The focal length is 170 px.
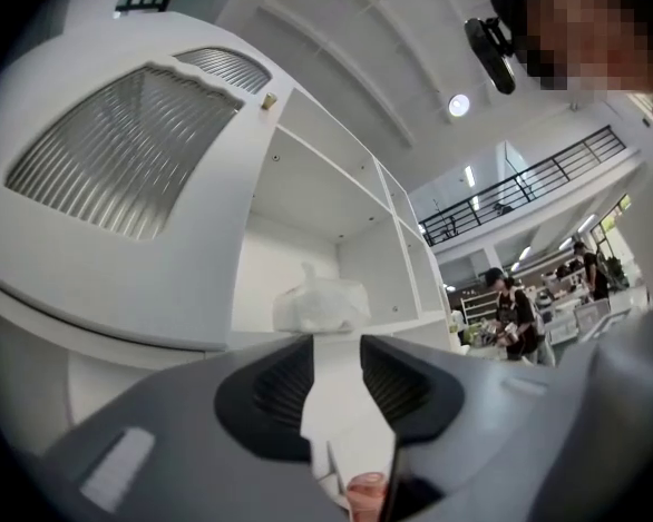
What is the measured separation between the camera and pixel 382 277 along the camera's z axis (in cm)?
46.0

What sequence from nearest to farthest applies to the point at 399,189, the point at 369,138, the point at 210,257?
the point at 210,257 → the point at 399,189 → the point at 369,138

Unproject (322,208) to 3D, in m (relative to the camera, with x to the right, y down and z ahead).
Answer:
(-0.011, -0.142, 0.442)

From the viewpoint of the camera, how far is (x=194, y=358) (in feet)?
0.301

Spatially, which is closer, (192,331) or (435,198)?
(192,331)

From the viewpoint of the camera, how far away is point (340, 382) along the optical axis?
0.434 meters

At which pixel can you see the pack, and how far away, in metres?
(323, 305), 0.161 metres

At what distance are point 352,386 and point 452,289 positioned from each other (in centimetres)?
715.1

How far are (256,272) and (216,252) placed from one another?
0.294 m

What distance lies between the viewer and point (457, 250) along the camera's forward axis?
314.4cm

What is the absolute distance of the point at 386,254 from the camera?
46.8 centimetres

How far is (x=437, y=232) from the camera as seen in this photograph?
3.866 m

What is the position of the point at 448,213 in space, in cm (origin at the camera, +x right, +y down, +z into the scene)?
(319.1, -123.1, 368.5)

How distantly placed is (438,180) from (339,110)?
138.88 inches

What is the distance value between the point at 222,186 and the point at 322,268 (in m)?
0.430

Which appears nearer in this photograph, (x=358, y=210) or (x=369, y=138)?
(x=358, y=210)

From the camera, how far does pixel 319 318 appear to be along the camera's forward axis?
15.6 centimetres

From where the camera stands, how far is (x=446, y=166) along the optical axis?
154.81 inches
